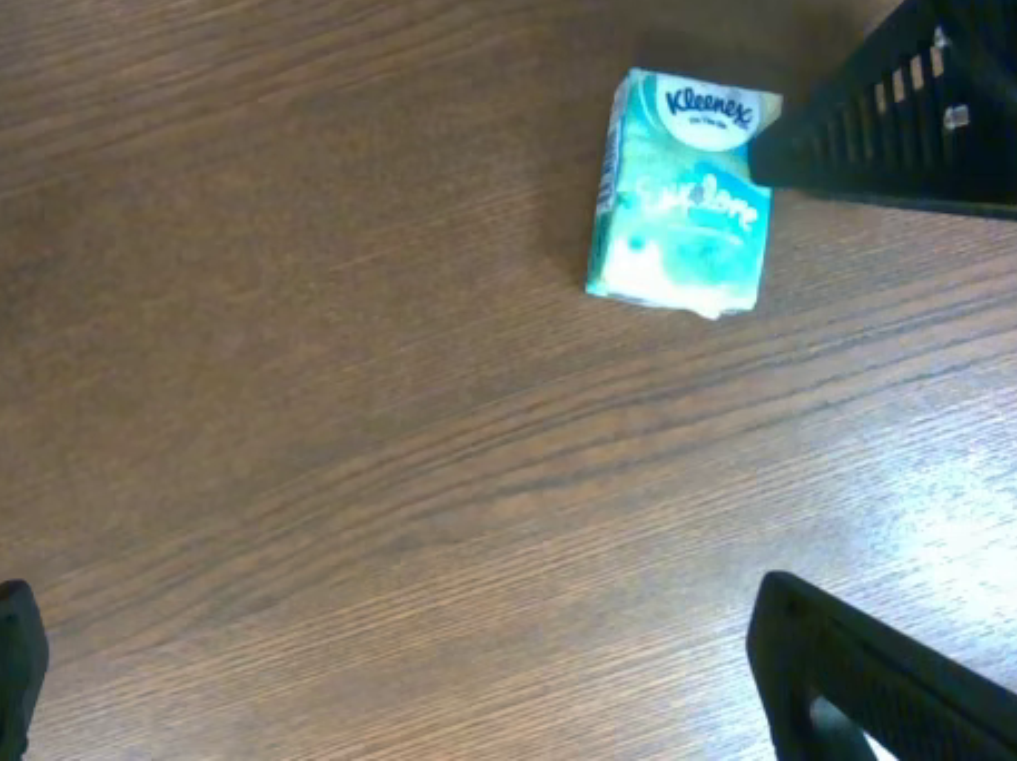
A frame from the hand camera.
### Confirm or deny: the tissue pack seen at column 684, row 212 is wider than 10 centimetres. Yes or no?
No

### Guess how far the tissue pack seen at column 684, row 212 is from the lens. (in cm) Roughly is fine. Spell it out.
Twenty-four centimetres

